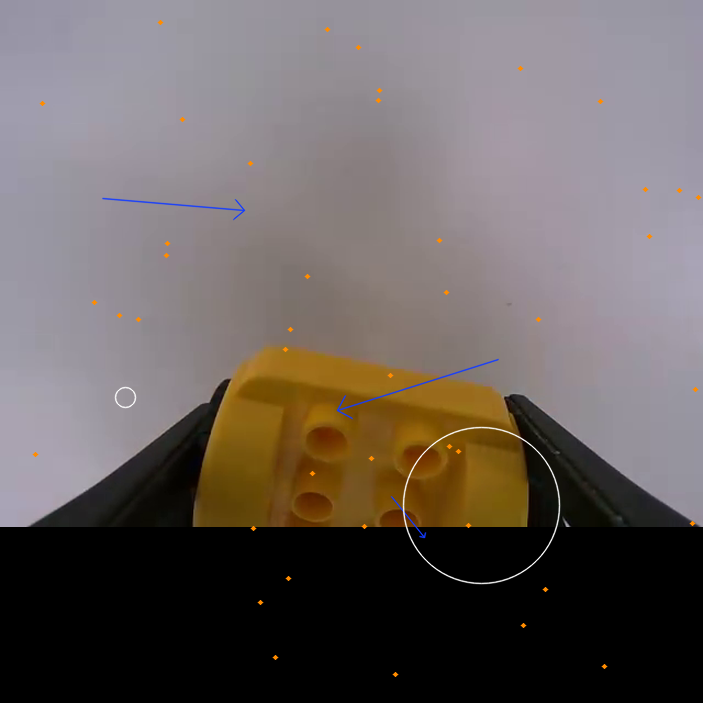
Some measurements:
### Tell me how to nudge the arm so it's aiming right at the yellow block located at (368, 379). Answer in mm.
1 right, then 18 up

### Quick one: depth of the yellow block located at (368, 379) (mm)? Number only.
81

